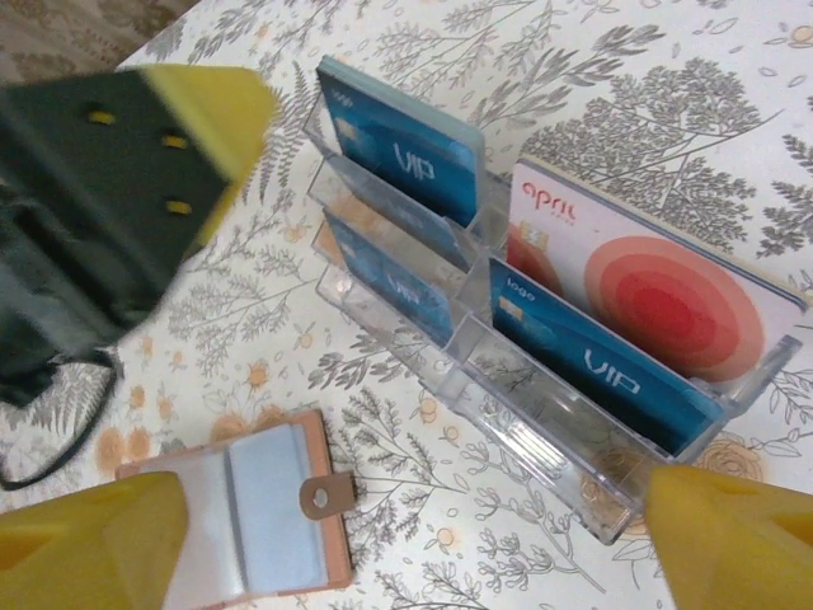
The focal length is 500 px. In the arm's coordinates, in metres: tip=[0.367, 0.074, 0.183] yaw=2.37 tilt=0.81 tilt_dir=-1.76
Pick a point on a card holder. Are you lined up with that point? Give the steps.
Card holder: at (577, 450)
Spot straight below the gripper: (590, 440)
Gap right in the image ≈ -0.006 m
Gap up in the image ≈ -0.005 m
Image right, in the arm's axes = (cos(yaw), sin(yaw)) = (cos(2.37), sin(2.37)) = (-0.717, 0.697)
Image up, in the arm's axes = (-sin(yaw), cos(yaw)) = (-0.697, -0.717)
Move = gap right * image right + gap up * image up = -0.006 * (-0.717, 0.697) + (-0.005) * (-0.697, -0.717) = (0.008, -0.001) m
Target = tip + move = (0.367, 0.074) + (0.008, -0.001) = (0.375, 0.073) m
Distance to move = sqrt(0.008^2 + (-0.001)^2) = 0.008 m
Lined up (within 0.02 m)? 0.008 < 0.02, so yes
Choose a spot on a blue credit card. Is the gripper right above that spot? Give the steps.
Blue credit card: at (644, 394)
Spot straight below the gripper: (590, 440)
Gap right in the image ≈ 0.033 m
Gap up in the image ≈ 0.019 m
Image right, in the arm's axes = (cos(yaw), sin(yaw)) = (cos(2.37), sin(2.37)) = (-0.717, 0.697)
Image up, in the arm's axes = (-sin(yaw), cos(yaw)) = (-0.697, -0.717)
Move = gap right * image right + gap up * image up = 0.033 * (-0.717, 0.697) + 0.019 * (-0.697, -0.717) = (-0.037, 0.009) m
Target = tip + move = (0.367, 0.074) + (-0.037, 0.009) = (0.330, 0.083) m
Distance to move = sqrt((-0.037)^2 + 0.009^2) = 0.038 m
Lined up (within 0.02 m)? 0.038 >= 0.02, so no
